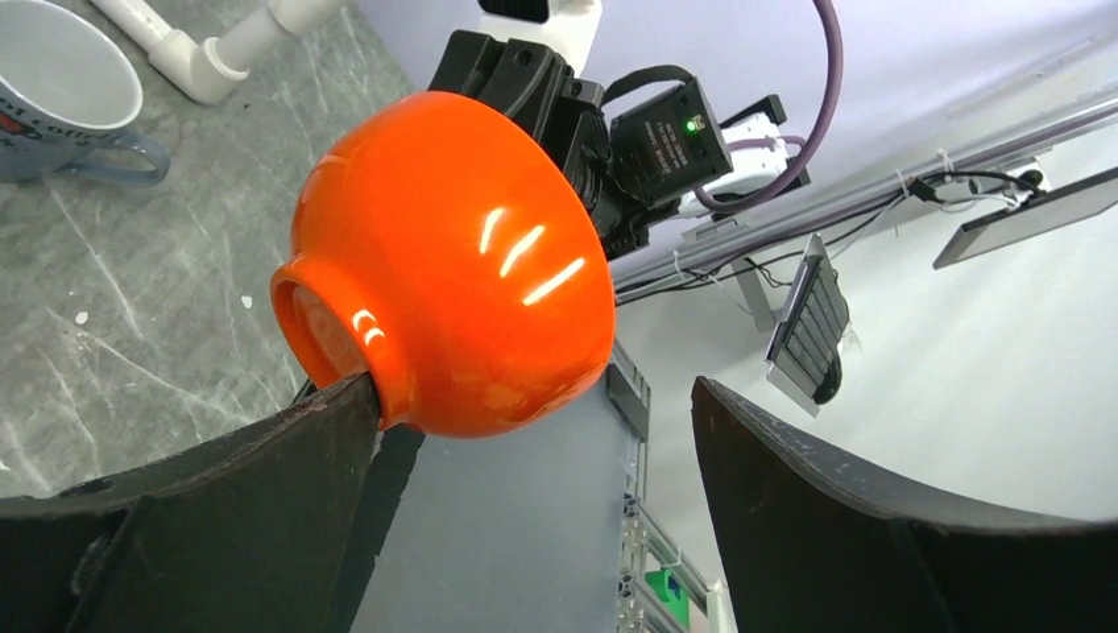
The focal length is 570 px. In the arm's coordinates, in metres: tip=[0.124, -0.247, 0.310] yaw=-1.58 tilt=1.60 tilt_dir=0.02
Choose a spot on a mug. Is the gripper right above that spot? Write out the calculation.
Mug: pixel (66, 92)
Where the gripper would land: (517, 393)
Gap right in the image ≈ -0.126 m
Gap up in the image ≈ 0.202 m
Image right, in the arm's axes = (cos(yaw), sin(yaw)) = (cos(-1.58), sin(-1.58)) = (-0.009, -1.000)
Image up, in the arm's axes = (-sin(yaw), cos(yaw)) = (1.000, -0.009)
Move = gap right × image right + gap up × image up = -0.126 × (-0.009, -1.000) + 0.202 × (1.000, -0.009) = (0.203, 0.124) m
Target = tip + move = (0.124, -0.247) + (0.203, 0.124) = (0.327, -0.123) m
Distance to move = √(0.203² + 0.124²) = 0.238 m
Lined up (within 0.02 m)? 0.238 ≥ 0.02, so no
